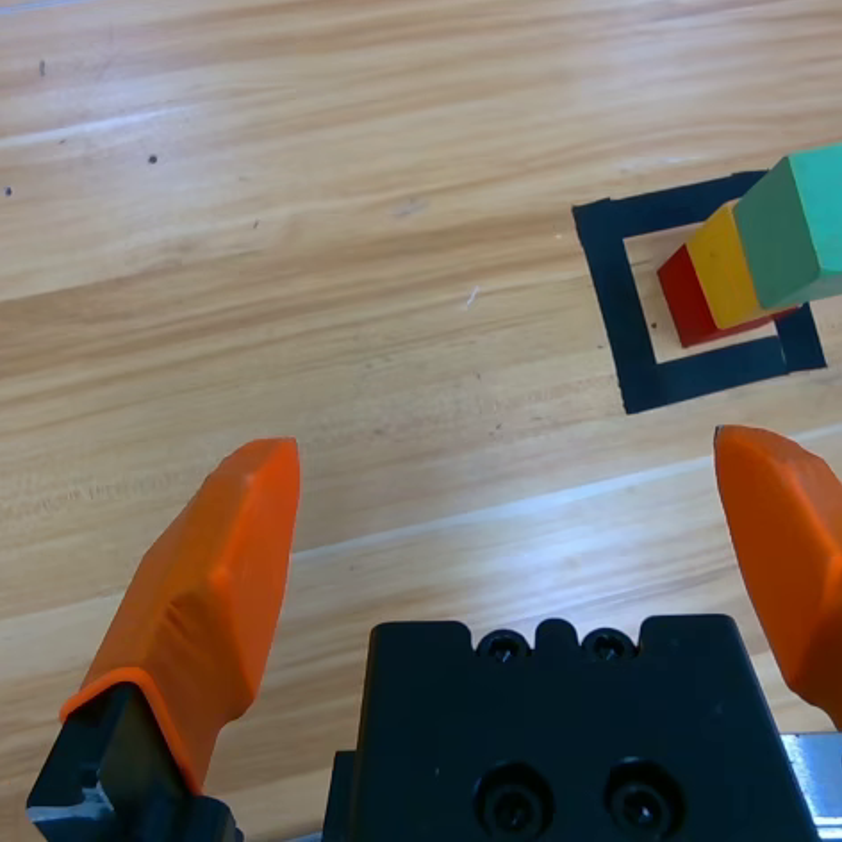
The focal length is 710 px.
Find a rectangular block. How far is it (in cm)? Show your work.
Position in the image: (714, 245)
Edges: (708, 218), (741, 324)
Size in pixels = √((741 - 708)² + (324 - 218)²) = 111 px
True size ≈ 4.3 cm
Depth = focal length × true size / size in pixels = 710 × 4.3 / 111 = 27.5 cm
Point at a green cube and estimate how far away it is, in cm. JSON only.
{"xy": [837, 218], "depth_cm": 21.4}
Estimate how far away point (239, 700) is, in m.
0.10
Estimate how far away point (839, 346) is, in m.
0.34
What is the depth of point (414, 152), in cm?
33.6
